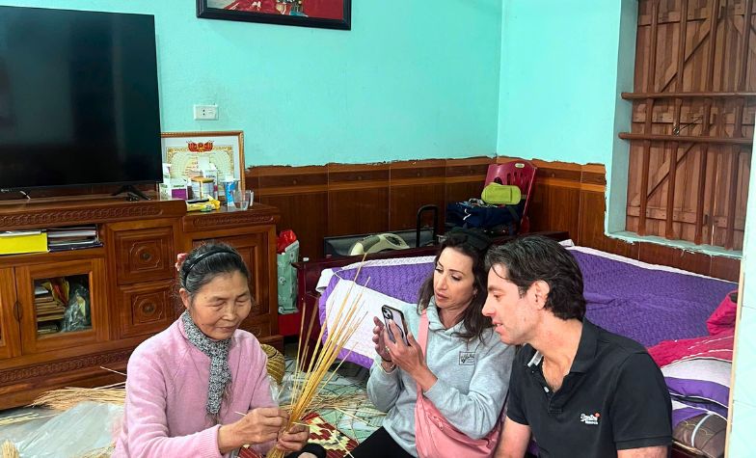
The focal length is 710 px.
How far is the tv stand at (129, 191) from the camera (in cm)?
375.0
